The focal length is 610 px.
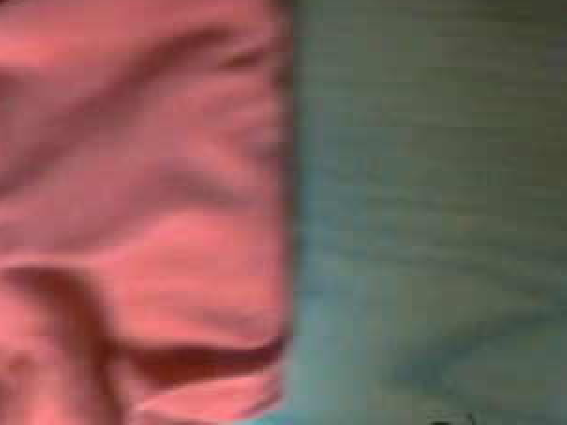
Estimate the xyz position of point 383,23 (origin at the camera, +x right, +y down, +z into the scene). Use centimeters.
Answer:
(2.7, -5.4, 18.4)

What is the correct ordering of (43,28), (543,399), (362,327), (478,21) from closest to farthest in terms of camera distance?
(43,28) → (478,21) → (362,327) → (543,399)

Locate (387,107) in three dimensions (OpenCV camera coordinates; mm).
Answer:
(30, -32, 194)

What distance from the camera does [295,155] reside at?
0.647 feet

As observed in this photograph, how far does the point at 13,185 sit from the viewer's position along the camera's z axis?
16.1cm

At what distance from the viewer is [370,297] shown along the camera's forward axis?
8.76 inches

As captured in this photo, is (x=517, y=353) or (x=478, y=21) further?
(x=517, y=353)

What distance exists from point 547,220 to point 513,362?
0.058m

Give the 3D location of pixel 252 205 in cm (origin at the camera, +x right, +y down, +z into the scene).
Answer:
(-0.9, -0.2, 17.1)

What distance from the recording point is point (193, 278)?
17.2cm

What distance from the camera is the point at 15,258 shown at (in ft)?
0.529

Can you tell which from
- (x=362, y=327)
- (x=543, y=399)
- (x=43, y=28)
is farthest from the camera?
(x=543, y=399)

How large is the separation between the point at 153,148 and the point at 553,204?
0.431 ft

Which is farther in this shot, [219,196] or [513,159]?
[513,159]

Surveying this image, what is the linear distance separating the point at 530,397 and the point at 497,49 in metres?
0.136

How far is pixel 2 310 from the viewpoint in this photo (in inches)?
6.39

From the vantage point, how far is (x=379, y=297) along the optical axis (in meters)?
0.223

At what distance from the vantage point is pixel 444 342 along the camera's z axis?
0.767 ft

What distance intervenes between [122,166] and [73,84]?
2.6cm

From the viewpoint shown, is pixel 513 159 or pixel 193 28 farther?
pixel 513 159

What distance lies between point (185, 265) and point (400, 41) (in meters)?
0.089

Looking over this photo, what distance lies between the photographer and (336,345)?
23.0 cm

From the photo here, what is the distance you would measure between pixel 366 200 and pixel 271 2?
71mm
